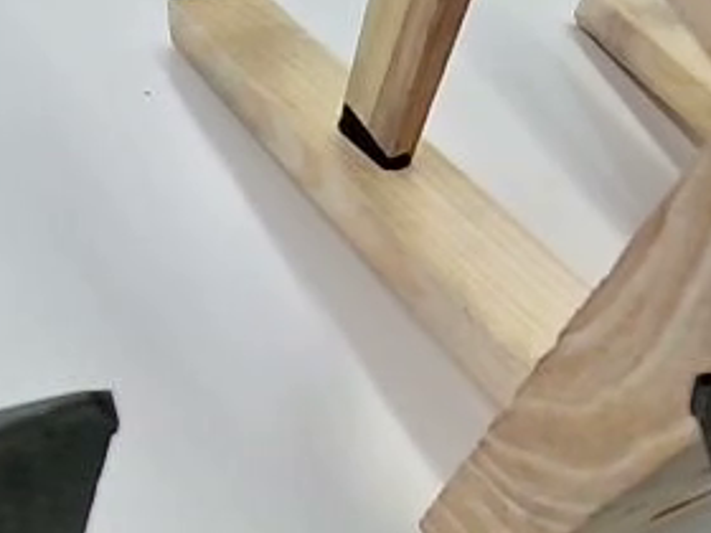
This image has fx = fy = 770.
From the viewpoint of this photo, the point at (377, 115) is 0.265 metres away.
From the viewpoint of this photo, the point at (671, 343) is 0.121 metres away.
From the viewpoint of this photo, the point at (237, 420) is 0.217 metres away.
